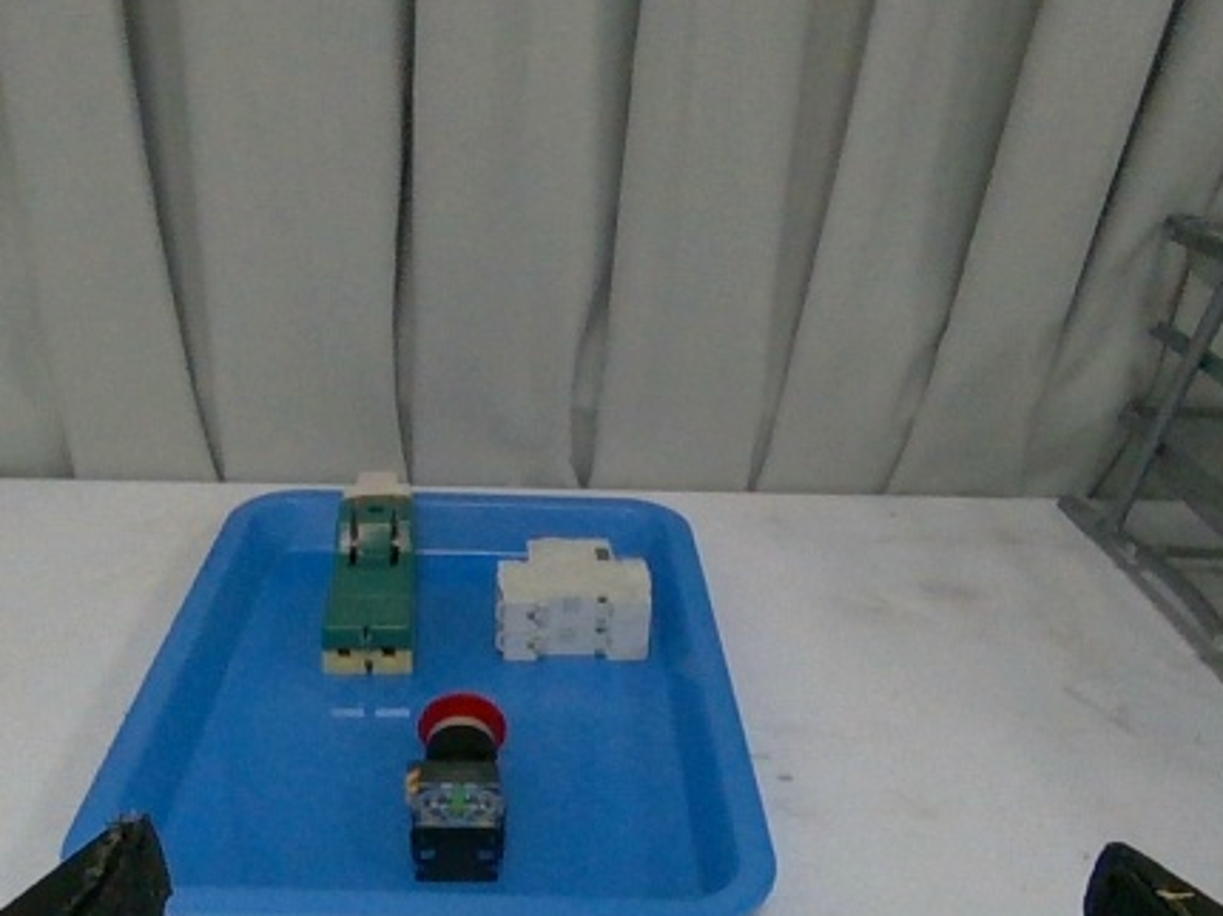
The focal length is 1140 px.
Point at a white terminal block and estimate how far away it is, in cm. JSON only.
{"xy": [575, 598], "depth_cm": 56.8}
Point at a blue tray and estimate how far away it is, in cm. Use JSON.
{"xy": [265, 763], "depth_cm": 51.5}
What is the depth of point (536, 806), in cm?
49.5
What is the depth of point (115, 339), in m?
0.685
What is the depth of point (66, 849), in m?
0.437
